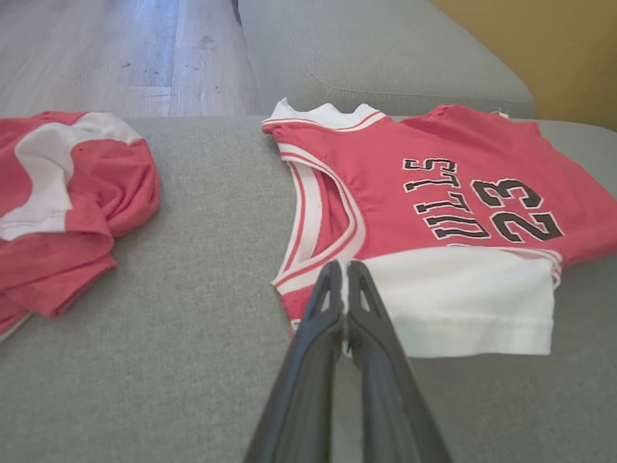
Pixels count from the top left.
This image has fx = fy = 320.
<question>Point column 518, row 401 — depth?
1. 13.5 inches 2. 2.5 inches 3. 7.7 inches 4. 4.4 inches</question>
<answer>3</answer>
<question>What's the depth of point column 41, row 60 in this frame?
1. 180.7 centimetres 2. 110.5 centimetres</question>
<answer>2</answer>
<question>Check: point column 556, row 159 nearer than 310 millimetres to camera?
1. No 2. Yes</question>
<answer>1</answer>
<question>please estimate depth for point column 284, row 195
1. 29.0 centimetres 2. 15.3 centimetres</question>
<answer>1</answer>
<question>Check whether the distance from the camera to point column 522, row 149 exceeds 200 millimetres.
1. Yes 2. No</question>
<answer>1</answer>
